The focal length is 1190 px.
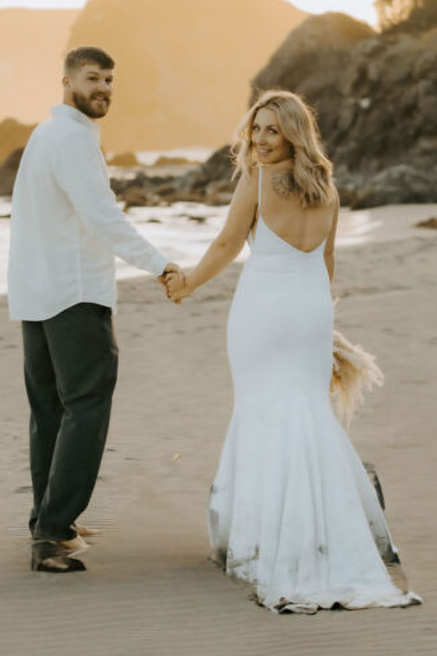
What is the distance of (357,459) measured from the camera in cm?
489

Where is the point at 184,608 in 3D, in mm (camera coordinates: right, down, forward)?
(-133, 1085, 4603)

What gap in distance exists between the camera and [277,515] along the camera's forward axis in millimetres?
4656

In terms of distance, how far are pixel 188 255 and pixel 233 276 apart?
6.56m

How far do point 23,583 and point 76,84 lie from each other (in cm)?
208

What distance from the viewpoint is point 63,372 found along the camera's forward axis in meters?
4.86

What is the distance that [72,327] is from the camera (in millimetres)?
4816

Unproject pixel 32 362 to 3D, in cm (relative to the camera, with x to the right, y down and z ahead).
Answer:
(-79, 15, 504)

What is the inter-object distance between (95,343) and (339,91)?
40362 millimetres

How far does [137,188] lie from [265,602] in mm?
37974

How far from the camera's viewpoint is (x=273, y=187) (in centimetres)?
469

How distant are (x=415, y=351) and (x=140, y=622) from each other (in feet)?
20.1

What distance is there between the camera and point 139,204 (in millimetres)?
37063

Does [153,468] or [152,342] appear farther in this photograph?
[152,342]

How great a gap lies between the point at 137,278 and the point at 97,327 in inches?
473

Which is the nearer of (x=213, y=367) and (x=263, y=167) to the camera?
(x=263, y=167)

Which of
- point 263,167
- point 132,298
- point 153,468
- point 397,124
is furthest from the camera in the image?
point 397,124

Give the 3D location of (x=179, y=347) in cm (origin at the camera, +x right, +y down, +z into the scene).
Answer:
(-36, 18, 1094)

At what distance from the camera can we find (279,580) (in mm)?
4616

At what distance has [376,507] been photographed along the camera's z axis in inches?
194

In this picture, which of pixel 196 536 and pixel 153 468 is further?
pixel 153 468

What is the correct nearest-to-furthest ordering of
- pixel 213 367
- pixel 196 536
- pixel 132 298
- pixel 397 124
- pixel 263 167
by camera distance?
pixel 263 167 → pixel 196 536 → pixel 213 367 → pixel 132 298 → pixel 397 124

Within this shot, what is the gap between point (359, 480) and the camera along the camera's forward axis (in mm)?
4888
